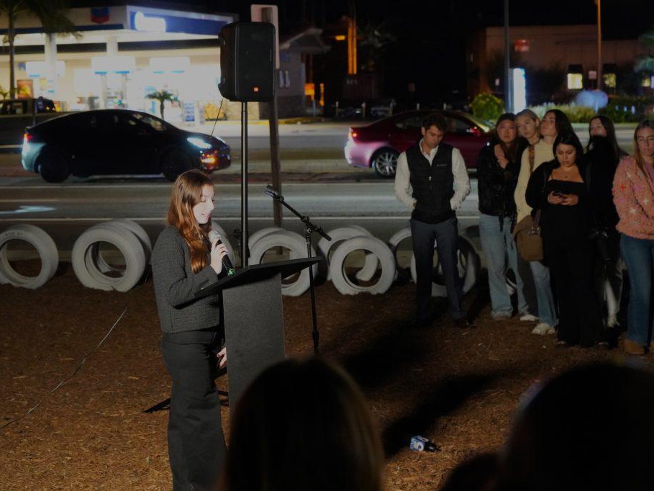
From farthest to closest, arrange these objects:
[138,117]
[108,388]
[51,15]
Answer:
[51,15] > [138,117] > [108,388]

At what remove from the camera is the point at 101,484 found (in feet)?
18.1

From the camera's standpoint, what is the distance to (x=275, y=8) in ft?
34.9

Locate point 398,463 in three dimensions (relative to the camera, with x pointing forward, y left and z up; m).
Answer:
(5.75, -0.40, -1.23)

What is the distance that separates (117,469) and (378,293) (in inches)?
179

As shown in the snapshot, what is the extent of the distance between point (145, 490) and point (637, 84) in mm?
65613

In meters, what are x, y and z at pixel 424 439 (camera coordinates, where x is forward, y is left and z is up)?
(5.95, -0.57, -1.14)

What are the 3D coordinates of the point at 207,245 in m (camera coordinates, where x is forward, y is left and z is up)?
(5.25, 0.62, 0.00)

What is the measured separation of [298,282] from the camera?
9.93 m

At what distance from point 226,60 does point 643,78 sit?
213 feet

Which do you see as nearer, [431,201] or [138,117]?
[431,201]

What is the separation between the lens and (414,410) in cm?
665

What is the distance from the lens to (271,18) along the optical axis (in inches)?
420

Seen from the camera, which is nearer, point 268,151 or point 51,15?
point 268,151

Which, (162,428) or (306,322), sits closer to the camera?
(162,428)

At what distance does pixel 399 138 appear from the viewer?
22.5 metres

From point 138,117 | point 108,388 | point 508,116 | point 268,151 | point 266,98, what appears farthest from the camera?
point 268,151

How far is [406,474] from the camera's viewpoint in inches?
219

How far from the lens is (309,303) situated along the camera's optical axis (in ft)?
31.7

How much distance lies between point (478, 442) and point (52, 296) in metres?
5.51

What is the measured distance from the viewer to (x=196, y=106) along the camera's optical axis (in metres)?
52.1

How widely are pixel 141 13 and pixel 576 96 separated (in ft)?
79.1

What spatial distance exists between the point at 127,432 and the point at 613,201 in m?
4.03
